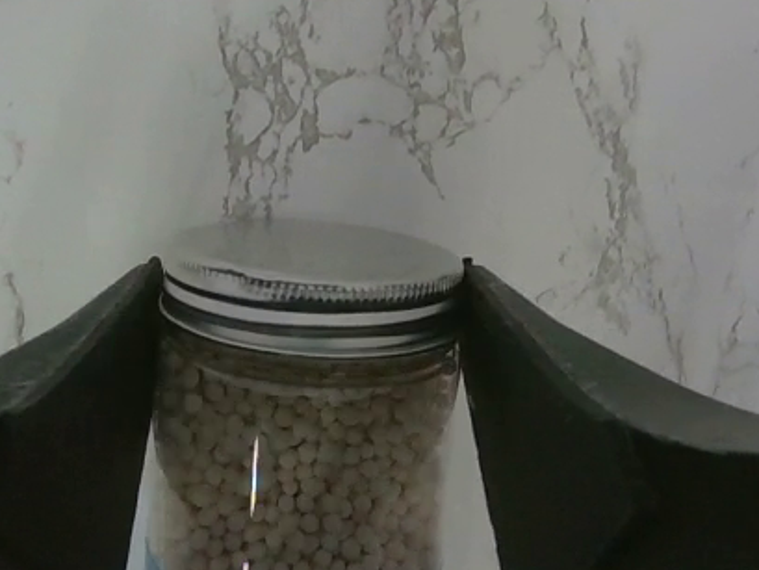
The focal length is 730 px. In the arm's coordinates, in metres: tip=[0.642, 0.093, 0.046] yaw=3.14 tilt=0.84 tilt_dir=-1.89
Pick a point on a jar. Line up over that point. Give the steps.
Jar: pixel (308, 370)
Going straight down, the gripper lands at: (310, 282)
Offset right in the picture ≈ -0.009 m
Offset up in the picture ≈ -0.008 m
Picture right, in the arm's axes = (cos(yaw), sin(yaw)) = (cos(3.14), sin(3.14)) = (-1.000, 0.002)
Picture up, in the arm's axes = (-sin(yaw), cos(yaw)) = (-0.002, -1.000)
Move = offset right × picture right + offset up × picture up = -0.009 × (-1.000, 0.002) + (-0.008) × (-0.002, -1.000) = (0.009, 0.008) m
Target = tip + move = (0.642, 0.093) + (0.009, 0.008) = (0.651, 0.101) m
Length of the move = √(0.009² + 0.008²) = 0.012 m
Lined up before moving (within 0.02 m)? 0.012 < 0.02, so yes
